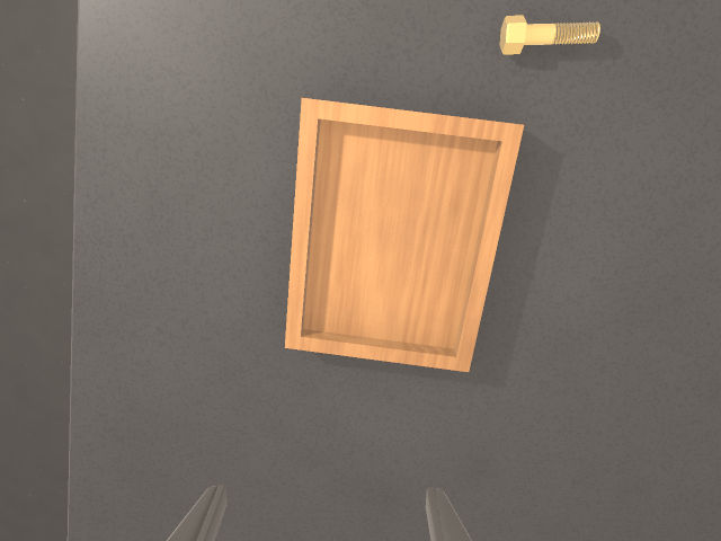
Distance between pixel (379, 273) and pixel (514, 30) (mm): 118 millimetres
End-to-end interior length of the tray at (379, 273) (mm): 104 millimetres
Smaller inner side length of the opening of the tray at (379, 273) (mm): 79 millimetres
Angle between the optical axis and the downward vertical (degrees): 20 deg
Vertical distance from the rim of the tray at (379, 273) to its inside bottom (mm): 8 millimetres
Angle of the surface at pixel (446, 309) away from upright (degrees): 90 deg
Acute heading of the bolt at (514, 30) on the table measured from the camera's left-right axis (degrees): 1 deg
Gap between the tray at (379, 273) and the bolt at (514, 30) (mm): 26 millimetres
